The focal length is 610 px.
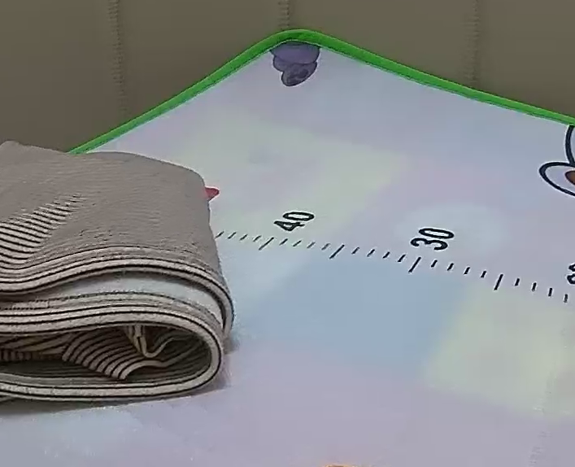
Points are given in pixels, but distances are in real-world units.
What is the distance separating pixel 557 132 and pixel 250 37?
0.30 meters

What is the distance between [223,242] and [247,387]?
5.92 inches

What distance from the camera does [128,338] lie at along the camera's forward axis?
0.858 feet

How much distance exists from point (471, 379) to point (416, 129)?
1.035ft

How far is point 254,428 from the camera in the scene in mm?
233

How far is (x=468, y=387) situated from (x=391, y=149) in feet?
0.97

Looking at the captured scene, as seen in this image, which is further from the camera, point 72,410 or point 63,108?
point 63,108

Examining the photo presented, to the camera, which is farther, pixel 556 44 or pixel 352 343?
pixel 556 44

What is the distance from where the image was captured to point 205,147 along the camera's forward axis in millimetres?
528

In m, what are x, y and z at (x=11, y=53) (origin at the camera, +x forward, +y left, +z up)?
(0.629, 0.313, 0.218)

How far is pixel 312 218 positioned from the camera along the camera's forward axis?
41.6 centimetres

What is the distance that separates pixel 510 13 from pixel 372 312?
0.38m

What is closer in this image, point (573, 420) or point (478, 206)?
point (573, 420)

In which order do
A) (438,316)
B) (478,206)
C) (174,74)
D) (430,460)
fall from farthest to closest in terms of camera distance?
(174,74) > (478,206) > (438,316) > (430,460)

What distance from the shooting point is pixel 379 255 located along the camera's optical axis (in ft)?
1.19

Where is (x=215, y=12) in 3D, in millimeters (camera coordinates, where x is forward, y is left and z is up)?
(582, 74, 223)

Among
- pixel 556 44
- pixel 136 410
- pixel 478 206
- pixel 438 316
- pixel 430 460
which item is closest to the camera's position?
pixel 430 460

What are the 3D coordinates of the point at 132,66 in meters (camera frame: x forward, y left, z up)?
(0.611, 0.161, 0.179)

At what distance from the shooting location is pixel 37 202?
0.30m

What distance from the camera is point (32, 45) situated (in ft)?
2.04

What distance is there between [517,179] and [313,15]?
0.833ft

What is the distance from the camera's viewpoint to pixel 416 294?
0.32 metres

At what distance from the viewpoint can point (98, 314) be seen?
9.83 inches
